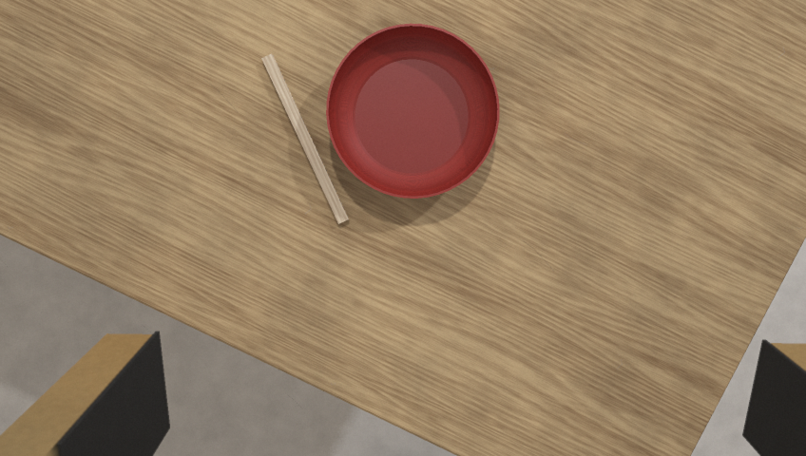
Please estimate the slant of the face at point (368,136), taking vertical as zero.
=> 90 deg
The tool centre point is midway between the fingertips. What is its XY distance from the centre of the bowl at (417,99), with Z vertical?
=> 9.0 cm
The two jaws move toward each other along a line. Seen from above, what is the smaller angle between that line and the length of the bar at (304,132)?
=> 65 deg
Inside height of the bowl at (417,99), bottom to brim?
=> 2.5 cm
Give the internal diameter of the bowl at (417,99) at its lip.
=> 11.5 cm
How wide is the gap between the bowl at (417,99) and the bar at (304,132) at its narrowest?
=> 2.0 cm
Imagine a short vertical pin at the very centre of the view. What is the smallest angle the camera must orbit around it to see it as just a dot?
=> 3 deg
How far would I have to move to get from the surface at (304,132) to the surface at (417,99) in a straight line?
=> 8.5 cm
